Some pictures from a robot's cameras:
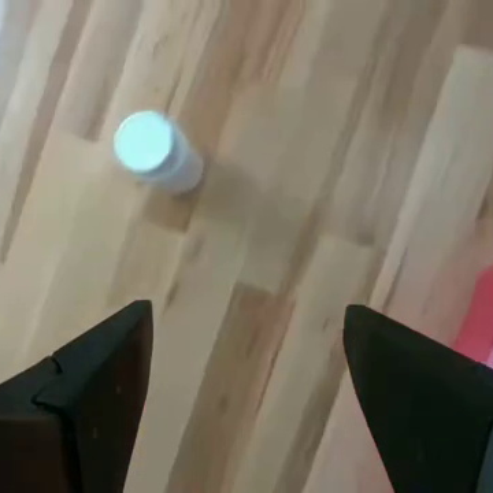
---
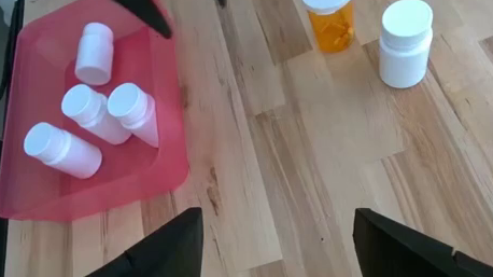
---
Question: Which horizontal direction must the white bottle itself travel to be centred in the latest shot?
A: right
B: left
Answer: B

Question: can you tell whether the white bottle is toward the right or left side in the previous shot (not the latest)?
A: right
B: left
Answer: B

